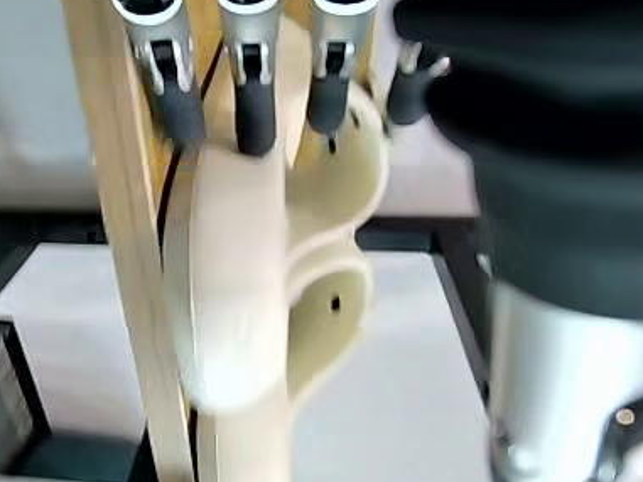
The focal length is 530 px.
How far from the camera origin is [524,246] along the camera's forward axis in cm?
7.4

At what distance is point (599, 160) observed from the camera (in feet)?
0.241

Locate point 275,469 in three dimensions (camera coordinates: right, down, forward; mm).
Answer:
(-15, 77, 181)

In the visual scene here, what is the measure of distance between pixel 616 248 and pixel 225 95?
0.358ft

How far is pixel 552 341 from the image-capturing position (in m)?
0.088

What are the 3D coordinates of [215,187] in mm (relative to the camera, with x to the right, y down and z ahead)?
(-27, -13, 133)

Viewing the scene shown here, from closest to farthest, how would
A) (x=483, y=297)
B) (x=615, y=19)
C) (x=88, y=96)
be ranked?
1. (x=615, y=19)
2. (x=88, y=96)
3. (x=483, y=297)

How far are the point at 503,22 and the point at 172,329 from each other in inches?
4.20

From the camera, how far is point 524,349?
0.334ft

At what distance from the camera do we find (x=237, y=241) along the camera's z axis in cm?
13.2

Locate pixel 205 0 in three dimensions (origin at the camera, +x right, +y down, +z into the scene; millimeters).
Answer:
(-36, -75, 162)

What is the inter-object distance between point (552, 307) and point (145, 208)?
0.298ft

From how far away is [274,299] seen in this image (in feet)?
0.449

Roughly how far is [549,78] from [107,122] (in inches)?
3.57

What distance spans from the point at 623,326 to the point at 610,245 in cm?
3.3

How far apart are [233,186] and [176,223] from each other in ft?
0.056

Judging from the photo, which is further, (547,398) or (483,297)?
(483,297)

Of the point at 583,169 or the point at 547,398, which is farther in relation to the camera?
the point at 547,398

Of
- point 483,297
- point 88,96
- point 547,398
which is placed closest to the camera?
point 88,96

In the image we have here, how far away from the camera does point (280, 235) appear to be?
0.140 meters

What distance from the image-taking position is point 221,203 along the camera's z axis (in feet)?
0.433

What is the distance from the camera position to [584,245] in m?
0.072

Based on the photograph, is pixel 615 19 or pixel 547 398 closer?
pixel 615 19
